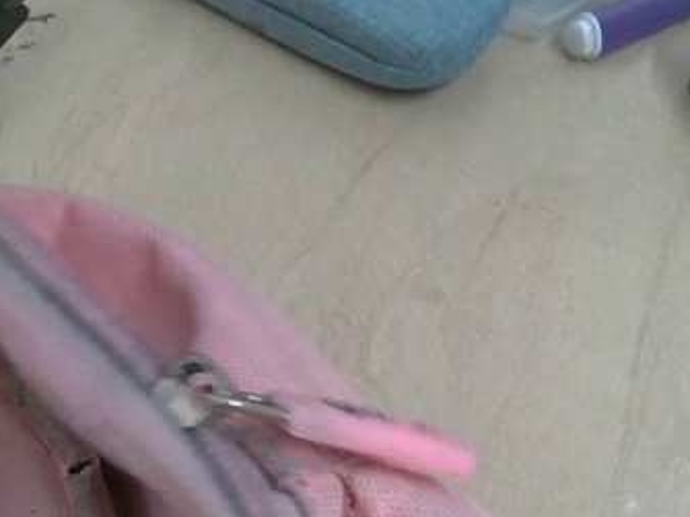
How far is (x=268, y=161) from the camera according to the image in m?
0.25

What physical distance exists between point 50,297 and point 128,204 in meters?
0.14

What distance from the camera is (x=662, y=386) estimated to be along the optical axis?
0.21m

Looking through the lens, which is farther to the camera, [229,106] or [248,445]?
[229,106]

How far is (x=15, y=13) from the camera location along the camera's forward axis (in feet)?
0.48

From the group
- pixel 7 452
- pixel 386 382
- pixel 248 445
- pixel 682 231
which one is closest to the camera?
pixel 248 445

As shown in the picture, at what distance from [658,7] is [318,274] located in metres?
0.16

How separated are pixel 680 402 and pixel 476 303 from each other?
0.187 ft

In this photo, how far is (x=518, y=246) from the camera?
23.6 cm

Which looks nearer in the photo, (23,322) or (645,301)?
(23,322)

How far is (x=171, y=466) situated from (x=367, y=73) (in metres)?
0.20

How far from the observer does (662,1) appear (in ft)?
0.96

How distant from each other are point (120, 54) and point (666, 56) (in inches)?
7.51

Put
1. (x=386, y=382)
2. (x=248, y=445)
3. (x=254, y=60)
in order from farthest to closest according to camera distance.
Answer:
(x=254, y=60) → (x=386, y=382) → (x=248, y=445)

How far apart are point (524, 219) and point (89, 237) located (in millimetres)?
137

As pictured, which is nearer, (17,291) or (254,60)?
(17,291)

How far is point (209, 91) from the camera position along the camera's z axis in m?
0.27

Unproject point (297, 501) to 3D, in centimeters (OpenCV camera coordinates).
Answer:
(-0.6, 2.8, 9.2)

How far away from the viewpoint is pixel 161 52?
0.29 metres

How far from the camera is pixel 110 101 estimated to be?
269mm

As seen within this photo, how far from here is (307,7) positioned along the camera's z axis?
0.868ft

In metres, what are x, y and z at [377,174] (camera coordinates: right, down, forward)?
(0.010, -0.026, 0.253)

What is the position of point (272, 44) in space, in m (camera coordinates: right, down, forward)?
(-0.026, -0.076, 0.290)
